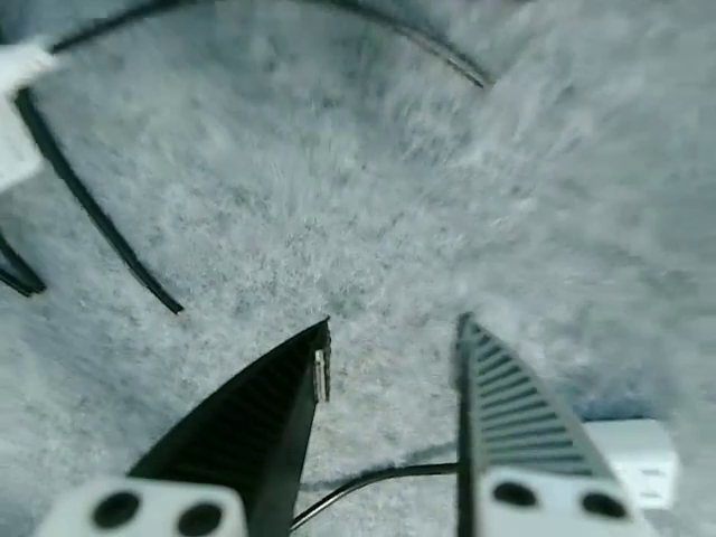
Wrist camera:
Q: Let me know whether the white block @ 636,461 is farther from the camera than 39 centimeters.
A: No.
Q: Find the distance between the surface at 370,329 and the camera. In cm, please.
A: ~20.8 centimeters.
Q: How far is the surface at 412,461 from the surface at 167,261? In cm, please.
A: ~13.5 centimeters.
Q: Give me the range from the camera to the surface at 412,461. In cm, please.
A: ~22.2 centimeters.
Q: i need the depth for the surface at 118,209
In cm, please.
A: ~20.3 centimeters.
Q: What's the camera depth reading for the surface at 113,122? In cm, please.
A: ~19.3 centimeters.
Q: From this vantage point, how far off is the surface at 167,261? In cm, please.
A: ~20.7 centimeters.
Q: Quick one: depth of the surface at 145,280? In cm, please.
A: ~20.8 centimeters.
